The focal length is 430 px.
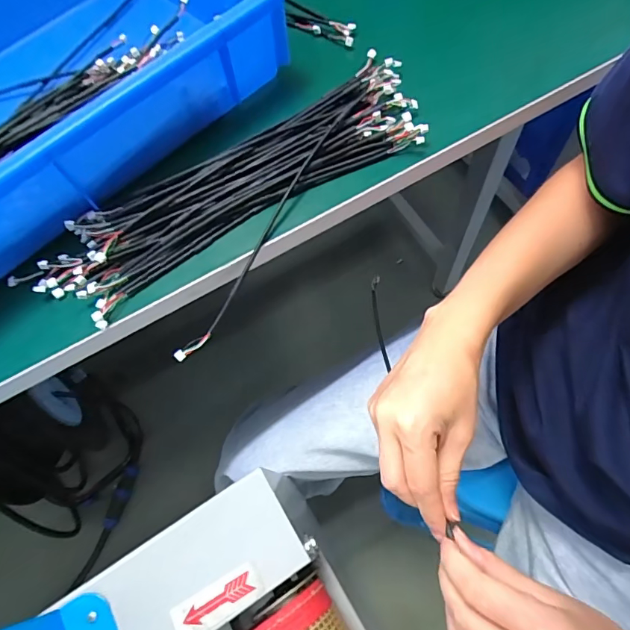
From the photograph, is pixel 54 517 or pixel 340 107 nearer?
pixel 340 107

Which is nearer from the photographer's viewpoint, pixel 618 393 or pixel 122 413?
pixel 618 393

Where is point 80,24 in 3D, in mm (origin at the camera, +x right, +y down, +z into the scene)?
(-244, -302, 446)

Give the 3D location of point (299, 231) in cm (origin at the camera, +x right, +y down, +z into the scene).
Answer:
(-1.1, -6.2, 31.9)

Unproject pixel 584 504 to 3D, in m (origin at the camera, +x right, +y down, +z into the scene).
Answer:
(0.229, 0.160, 0.363)

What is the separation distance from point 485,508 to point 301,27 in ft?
1.837

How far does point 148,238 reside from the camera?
316 mm

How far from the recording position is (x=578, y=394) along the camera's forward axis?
351 millimetres

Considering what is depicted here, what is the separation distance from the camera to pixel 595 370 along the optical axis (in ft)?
1.110

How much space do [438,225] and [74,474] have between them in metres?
0.977

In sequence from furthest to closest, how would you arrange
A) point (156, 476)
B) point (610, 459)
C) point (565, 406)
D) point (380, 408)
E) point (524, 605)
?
point (156, 476) > point (565, 406) > point (610, 459) > point (380, 408) > point (524, 605)

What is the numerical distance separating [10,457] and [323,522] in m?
0.606

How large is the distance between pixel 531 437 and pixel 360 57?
382 mm

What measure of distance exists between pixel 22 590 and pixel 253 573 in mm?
890

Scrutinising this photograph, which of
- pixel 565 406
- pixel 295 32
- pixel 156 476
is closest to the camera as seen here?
pixel 565 406

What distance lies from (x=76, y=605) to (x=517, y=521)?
0.428 m

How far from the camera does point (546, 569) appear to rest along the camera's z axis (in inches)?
16.56

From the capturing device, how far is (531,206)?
33.0 centimetres

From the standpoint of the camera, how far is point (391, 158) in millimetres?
334

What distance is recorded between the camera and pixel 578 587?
15.74 inches

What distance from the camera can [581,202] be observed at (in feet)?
1.031

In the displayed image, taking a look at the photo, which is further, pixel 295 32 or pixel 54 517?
pixel 54 517

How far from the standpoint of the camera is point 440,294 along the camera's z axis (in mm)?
1099
